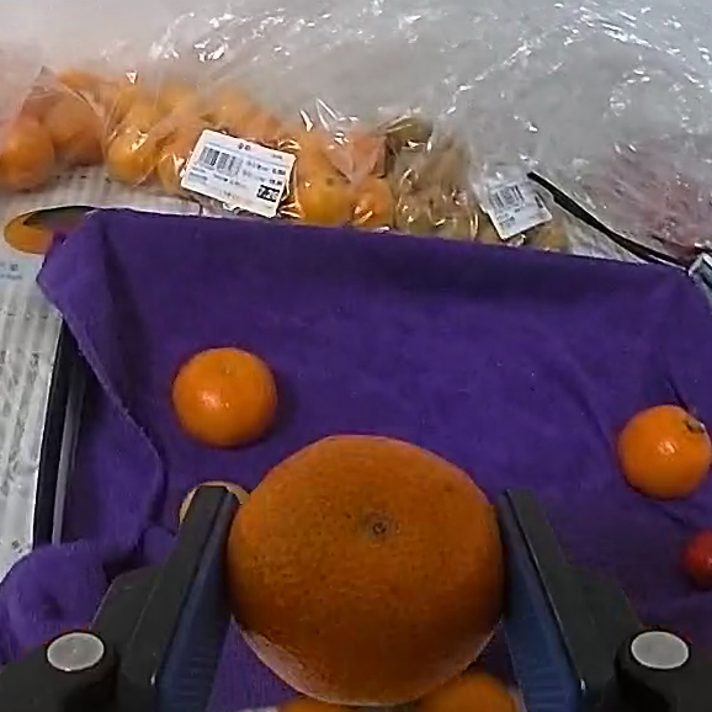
Do you know how wide the orange @ (366, 546) is? (Unit: mm) Return JSON. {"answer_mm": 39}
Need to know the nearer one: the red fruit @ (708, 557) or the purple towel @ (510, 362). Return JSON. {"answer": "red fruit"}
Estimate how far from the lens the orange @ (366, 546) is. (Unit: mm) Return JSON. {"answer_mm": 98}
